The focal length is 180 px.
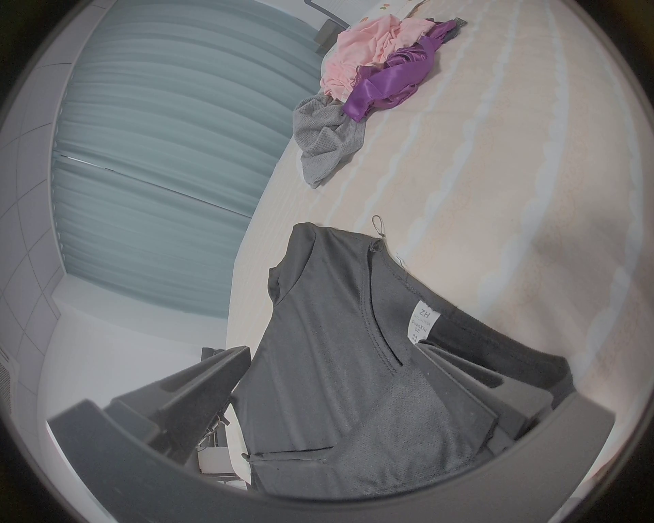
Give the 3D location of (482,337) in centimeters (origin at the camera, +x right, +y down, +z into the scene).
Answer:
(9.9, 4.8, 8.3)

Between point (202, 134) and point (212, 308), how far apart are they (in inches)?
82.68

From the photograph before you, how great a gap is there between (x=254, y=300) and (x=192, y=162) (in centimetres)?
139.6

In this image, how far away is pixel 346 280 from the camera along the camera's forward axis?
0.647 feet

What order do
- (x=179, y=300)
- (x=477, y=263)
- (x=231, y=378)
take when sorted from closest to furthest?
(x=231, y=378) < (x=477, y=263) < (x=179, y=300)

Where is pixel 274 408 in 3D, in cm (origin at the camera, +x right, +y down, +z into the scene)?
(-8.9, 25.2, 24.1)

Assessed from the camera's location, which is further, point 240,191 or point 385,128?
point 240,191

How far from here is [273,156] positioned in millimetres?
1293

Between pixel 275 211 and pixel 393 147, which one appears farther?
pixel 275 211

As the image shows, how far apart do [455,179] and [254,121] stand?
1.54 m

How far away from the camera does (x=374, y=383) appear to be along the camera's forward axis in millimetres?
130

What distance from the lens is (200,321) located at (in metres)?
2.04

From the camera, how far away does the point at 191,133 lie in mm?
955

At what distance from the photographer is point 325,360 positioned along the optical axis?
182 mm

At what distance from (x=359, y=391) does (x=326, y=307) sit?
10.1cm

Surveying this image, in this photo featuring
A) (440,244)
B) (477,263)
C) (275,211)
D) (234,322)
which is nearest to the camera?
(477,263)

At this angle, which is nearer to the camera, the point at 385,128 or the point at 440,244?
the point at 440,244

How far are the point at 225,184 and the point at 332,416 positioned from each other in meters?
1.66

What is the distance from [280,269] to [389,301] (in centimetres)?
24.4

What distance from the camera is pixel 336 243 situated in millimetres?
238

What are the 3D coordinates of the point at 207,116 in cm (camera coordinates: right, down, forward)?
(-89.8, -109.1, 92.8)

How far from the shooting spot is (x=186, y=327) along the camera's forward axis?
1.88 m

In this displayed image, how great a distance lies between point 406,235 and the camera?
0.15 meters
